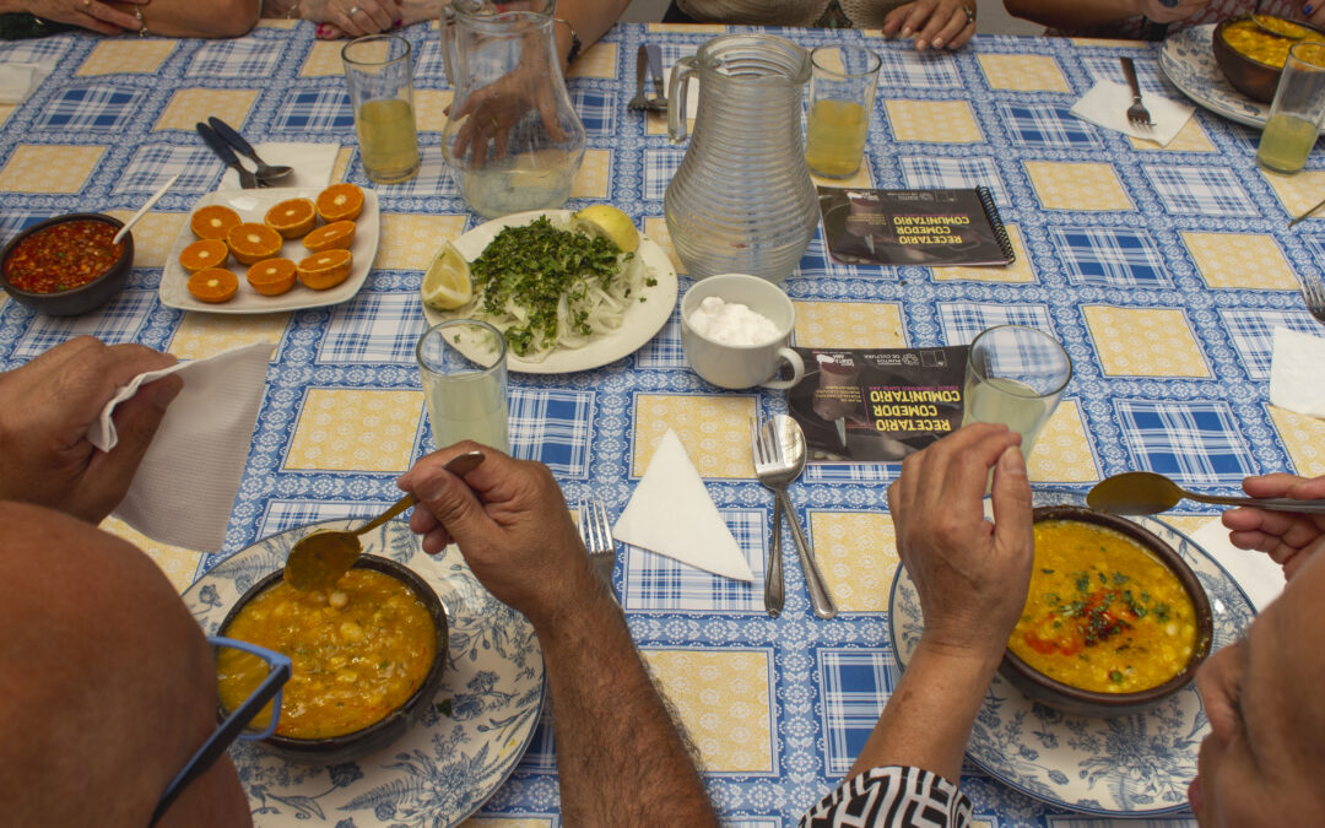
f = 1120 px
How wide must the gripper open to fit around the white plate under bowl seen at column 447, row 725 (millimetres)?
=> About 246 mm
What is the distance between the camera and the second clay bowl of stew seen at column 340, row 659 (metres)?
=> About 0.736 m
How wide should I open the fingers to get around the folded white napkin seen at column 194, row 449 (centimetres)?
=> About 14.8 cm
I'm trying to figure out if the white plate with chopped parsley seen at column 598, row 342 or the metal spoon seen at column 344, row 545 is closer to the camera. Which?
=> The metal spoon
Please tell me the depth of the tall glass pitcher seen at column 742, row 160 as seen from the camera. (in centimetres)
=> About 102.1 cm
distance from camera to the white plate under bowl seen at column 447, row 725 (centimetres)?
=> About 74.6 cm
